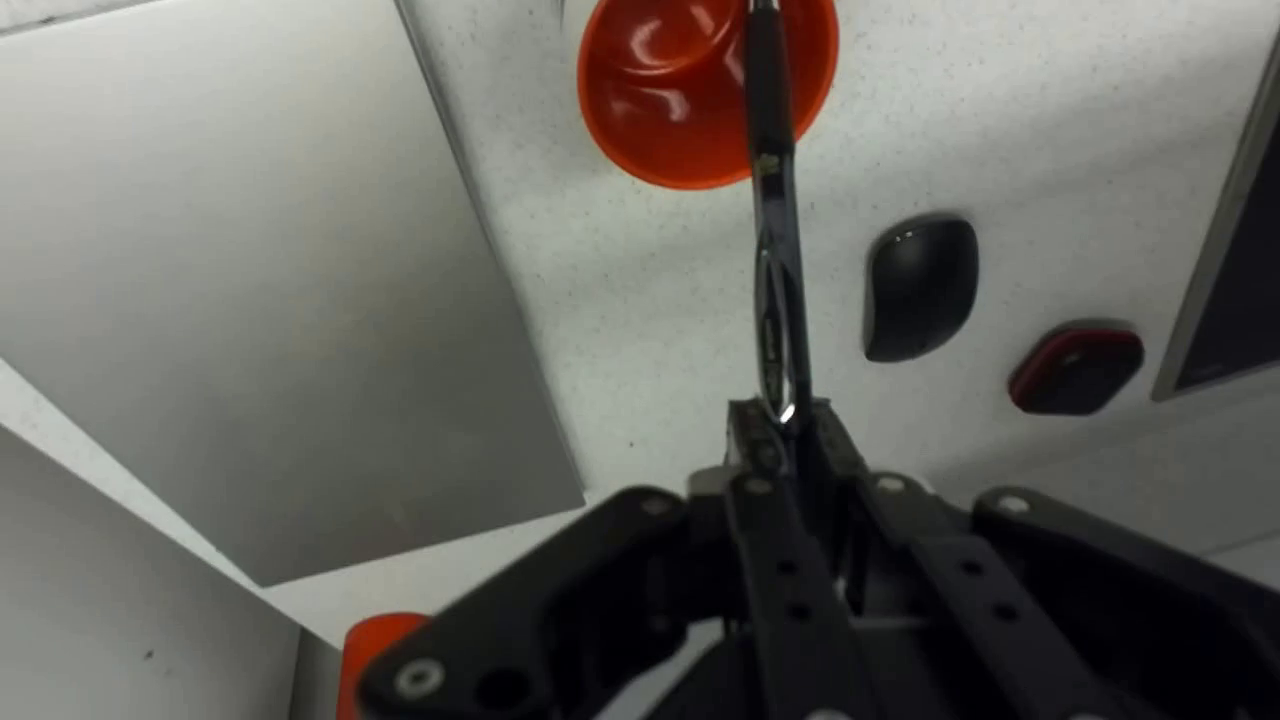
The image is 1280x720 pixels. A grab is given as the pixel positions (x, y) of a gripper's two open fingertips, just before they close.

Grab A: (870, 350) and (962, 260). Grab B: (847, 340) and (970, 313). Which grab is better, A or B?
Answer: B

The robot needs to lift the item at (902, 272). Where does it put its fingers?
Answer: [[850, 311], [982, 274]]

